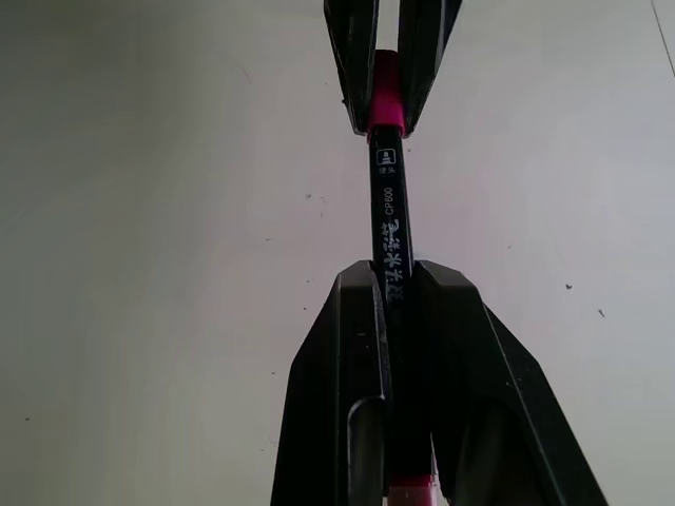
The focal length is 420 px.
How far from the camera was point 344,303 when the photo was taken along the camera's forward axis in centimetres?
7.2

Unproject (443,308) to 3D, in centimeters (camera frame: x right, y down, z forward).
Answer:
(1.9, 0.9, 7.0)

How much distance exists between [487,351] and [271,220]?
0.139m

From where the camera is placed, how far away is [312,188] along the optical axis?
19.9cm

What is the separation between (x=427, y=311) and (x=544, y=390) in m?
0.023

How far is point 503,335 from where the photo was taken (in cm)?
6.7

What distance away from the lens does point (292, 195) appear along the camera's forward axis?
0.196 meters

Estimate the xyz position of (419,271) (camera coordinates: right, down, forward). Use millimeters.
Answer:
(19, 4, 89)

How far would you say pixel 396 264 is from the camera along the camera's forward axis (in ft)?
0.303

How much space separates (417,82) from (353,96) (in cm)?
1.6

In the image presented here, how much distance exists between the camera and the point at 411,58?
0.103m

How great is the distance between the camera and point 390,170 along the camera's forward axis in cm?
10.1

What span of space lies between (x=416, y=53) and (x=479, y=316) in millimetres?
69

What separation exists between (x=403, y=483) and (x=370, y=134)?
0.079 metres

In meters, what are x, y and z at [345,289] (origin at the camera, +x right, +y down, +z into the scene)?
(0.002, 0.007, 0.076)

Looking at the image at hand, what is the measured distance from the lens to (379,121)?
4.16 inches

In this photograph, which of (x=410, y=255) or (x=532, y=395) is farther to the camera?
(x=410, y=255)

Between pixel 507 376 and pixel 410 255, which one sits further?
pixel 410 255

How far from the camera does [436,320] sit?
2.80 inches

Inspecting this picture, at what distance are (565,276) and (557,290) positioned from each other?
0.011 meters
